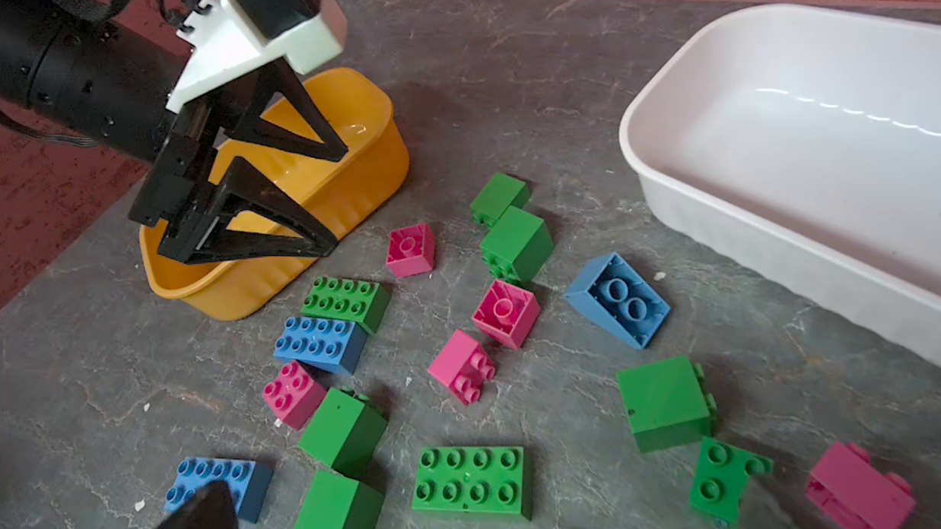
(1) With respect to the small green brick located at (x=662, y=389), where is the yellow bin located at (x=343, y=189) in depth from the camera: farther or closer?
Solution: Farther
(2) Direction to move the yellow bin located at (x=343, y=189) so it's aligned with the gripper (right/left, image frame)?
Solution: Right
(3) Toward which side of the frame must the pink brick located at (x=865, y=500) be moved to get to the yellow bin located at (x=343, y=189)? Say left or right.
Solution: Left
(4) Looking at the image, are the gripper's fingertips to the left or to the right of the small green brick located at (x=662, y=389)?
Solution: Left
(5) In screen terms, is the pink brick located at (x=865, y=500) up or down from the yellow bin located at (x=343, y=189)?
Solution: Down
